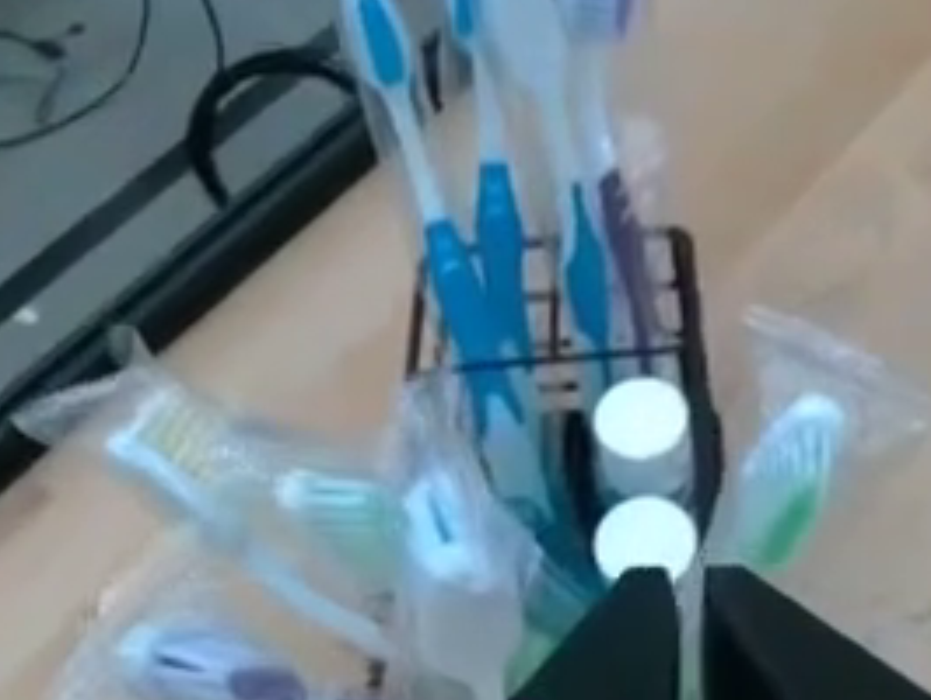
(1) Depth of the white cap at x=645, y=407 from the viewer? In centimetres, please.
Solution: approx. 26.3 centimetres
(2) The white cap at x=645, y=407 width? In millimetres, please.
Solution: approx. 21 millimetres
